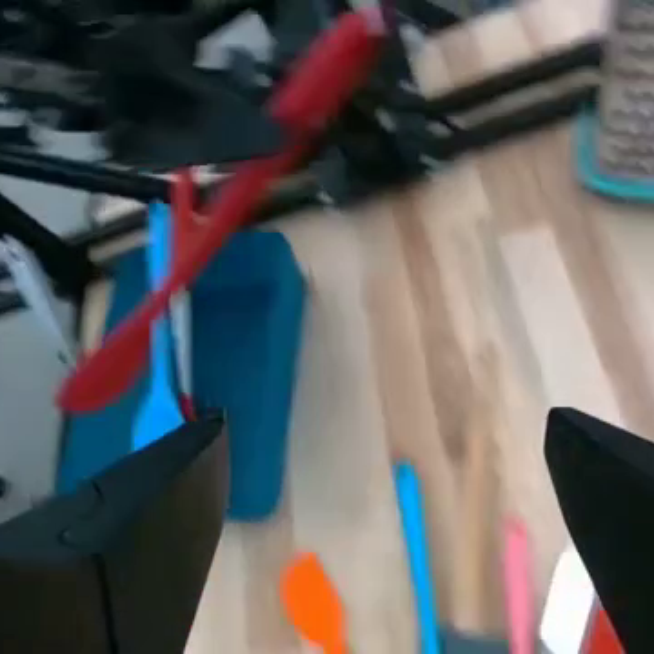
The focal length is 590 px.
Input: How should I move — left/right, up/down — so the gripper aims at the pink handle in inches? Just the number. Count right and down as positive.
Output: (4.4, 9.4)
Input: What's the approach distance from the fingertips to the pink handle in inches? Just the number.
Output: 8.7
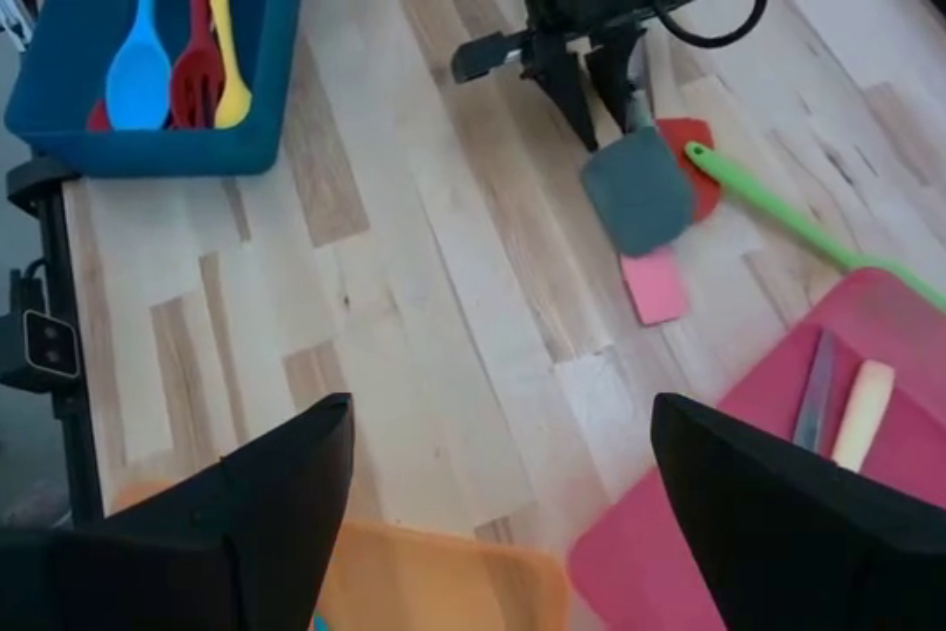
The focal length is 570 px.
Input: How should I move — left/right, up/down — so the gripper aims at the green spatula in inches? Just the number. Positive means right and down.
Output: (7.2, -0.6)
Input: What's the approach distance from the fingertips to the green spatula in inches? Just the number.
Output: 12.8
